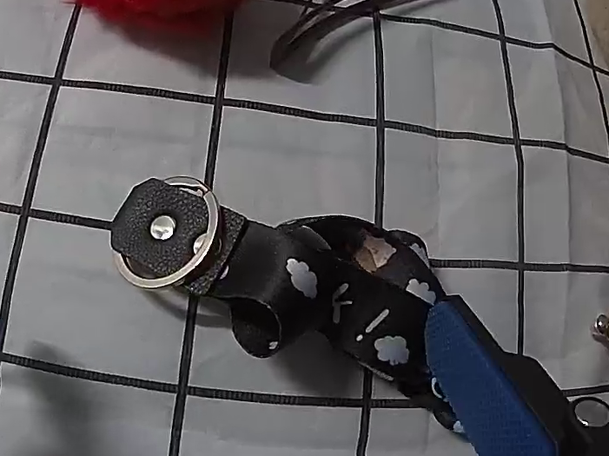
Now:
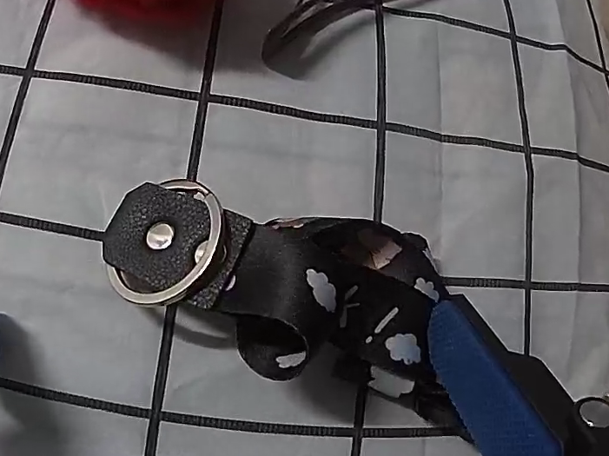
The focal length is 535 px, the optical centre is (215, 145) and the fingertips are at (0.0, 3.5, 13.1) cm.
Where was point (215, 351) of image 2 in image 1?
[224, 330]
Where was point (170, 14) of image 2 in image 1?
[186, 25]
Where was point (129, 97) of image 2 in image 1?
[150, 102]
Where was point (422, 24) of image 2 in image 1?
[417, 29]
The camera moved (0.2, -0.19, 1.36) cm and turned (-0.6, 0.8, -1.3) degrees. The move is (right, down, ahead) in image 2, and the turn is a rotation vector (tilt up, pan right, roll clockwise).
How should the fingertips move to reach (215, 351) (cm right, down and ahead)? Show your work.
In image 1: (224, 330)
Lens distortion: too large to triangulate
Depth ≈ 11.3 cm
Right of the camera ≈ 0.0 cm
Down from the camera ≈ 4.6 cm
Offset = (right, down, depth) - fingertips = (0.0, 4.6, 11.3) - (0.0, 3.5, 13.1) = (0.0, 1.1, -1.8) cm
Is that point where the fingertips would close? yes
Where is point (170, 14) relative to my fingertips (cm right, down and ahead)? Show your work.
In image 1: (186, 25)
Lens distortion: small
Without the rotation = (186, 25) rotated by (0.6, -0.8, 1.3) degrees = (181, 18)
Disparity in x = 181 - 170 = 11 px
Pixels from centre = 181 - 215 = -34 px
Depth = (focal length × move right - pixels from centre × move ahead) / disparity = (535 × 0.2 - (-34) × 1.36) / 11 = (107 - (-46.24)) / 11 = 153.24 / 11 = 13.9 cm
Right of the camera = (x - centre x) × depth / focal length = (170 - 215) × 13.9 / 535 = -1.2 cm
Down from the camera = (y - centre y) × depth / focal length = (14 - 145) × 13.9 / 535 = -3.4 cm
Offset = (right, down, depth) - fingertips = (-1.2, -3.4, 13.9) - (0.0, 3.5, 13.1) = (-1.2, -6.9, 0.8) cm
Is that point where the fingertips would close? no
